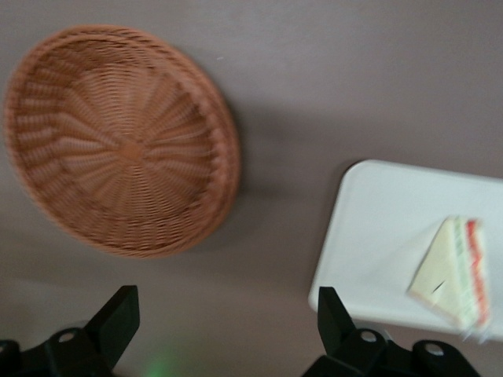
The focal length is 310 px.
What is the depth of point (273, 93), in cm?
38.6
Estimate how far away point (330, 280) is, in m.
0.492
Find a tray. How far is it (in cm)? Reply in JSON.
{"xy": [377, 228], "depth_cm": 45.1}
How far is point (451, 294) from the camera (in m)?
0.402
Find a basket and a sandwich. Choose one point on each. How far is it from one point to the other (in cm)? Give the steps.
Basket: at (118, 141), depth: about 41.0 cm
Sandwich: at (456, 271), depth: about 40.5 cm
Offset across the image: about 48.6 cm
Depth offset = 41.0 - 40.5 = 0.5 cm
Distance = sqrt(offset across the image^2 + depth offset^2) = sqrt(48.6^2 + 0.5^2) = 48.6 cm
